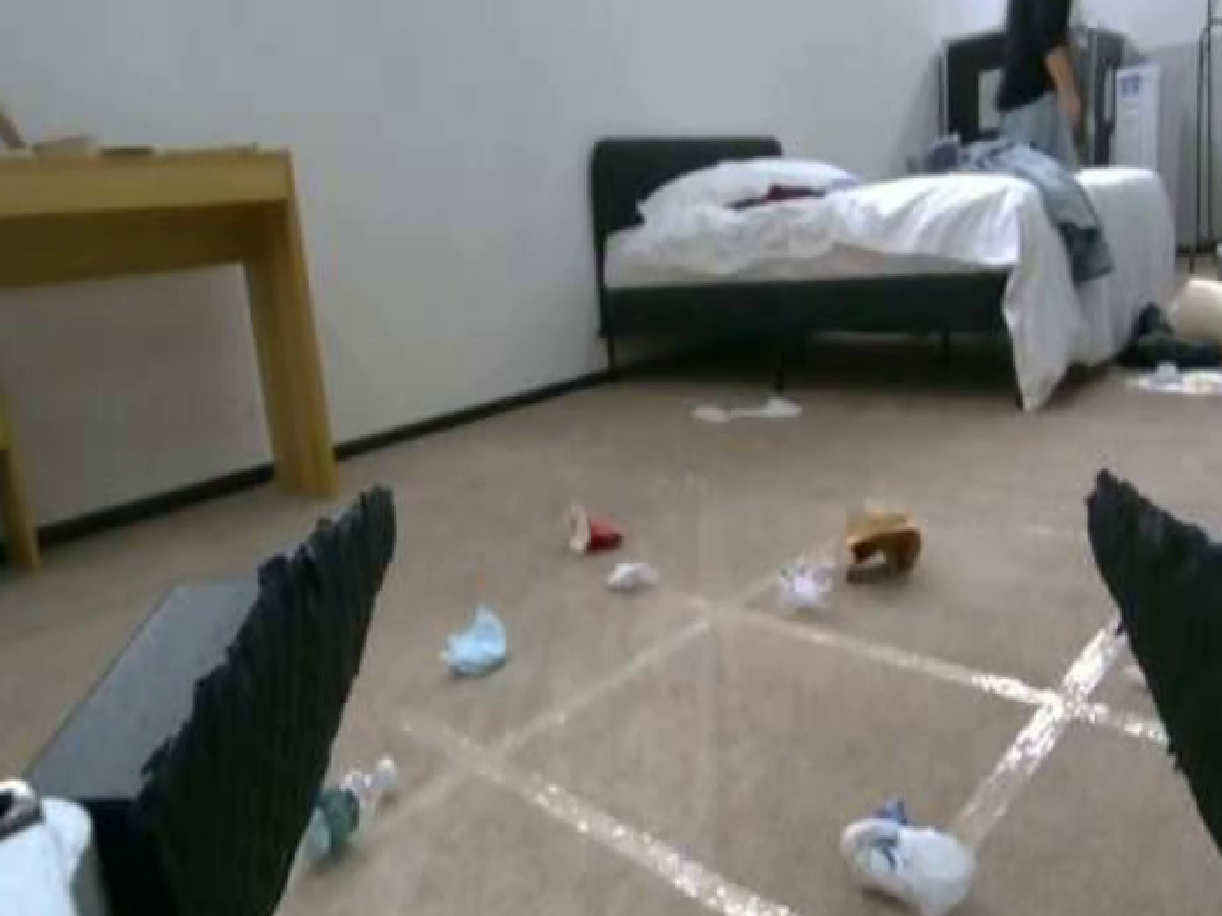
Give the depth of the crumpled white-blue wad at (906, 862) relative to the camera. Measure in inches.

34 in

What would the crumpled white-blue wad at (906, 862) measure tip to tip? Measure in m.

0.13 m

